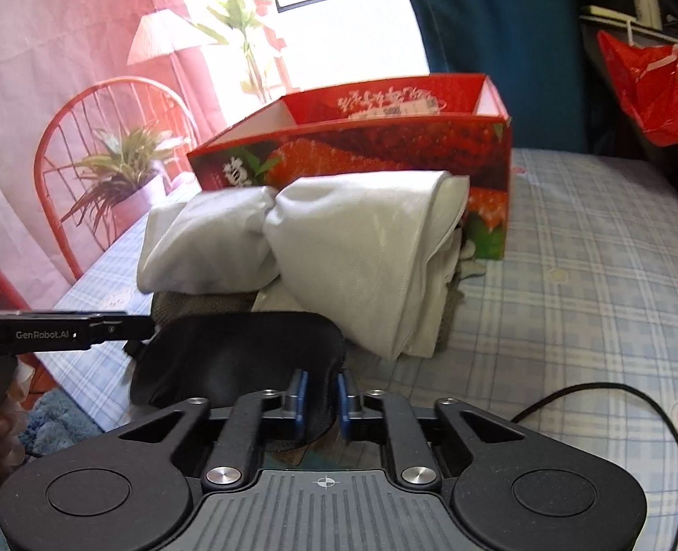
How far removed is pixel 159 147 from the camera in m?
0.618

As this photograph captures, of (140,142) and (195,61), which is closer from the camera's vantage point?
(140,142)

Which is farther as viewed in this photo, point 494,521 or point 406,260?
point 406,260

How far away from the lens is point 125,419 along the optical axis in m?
0.227

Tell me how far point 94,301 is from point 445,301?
1.525ft

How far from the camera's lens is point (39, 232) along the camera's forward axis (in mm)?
405

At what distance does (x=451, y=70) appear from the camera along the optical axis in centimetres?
45.7

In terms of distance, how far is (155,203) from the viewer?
634 mm

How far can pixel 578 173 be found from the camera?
37.0 cm

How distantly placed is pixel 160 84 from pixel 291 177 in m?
0.568

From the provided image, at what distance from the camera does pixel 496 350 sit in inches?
8.31

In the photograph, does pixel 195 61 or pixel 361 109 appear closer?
pixel 361 109

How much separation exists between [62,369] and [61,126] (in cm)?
43.6

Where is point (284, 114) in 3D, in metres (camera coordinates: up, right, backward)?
(0.249, -0.080, -0.464)

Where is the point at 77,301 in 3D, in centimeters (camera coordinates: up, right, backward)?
(-3.4, -41.4, -40.8)

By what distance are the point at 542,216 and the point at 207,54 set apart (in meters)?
0.831

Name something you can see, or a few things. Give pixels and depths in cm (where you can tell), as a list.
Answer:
- black cable (660, 411)
- sleep mask (235, 345)
- red plastic bag (649, 87)
- folded grey towel (195, 303): 28.7 cm
- red chair (44, 146)
- open red strawberry box (360, 140): 24.4 cm

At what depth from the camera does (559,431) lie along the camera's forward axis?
154 mm
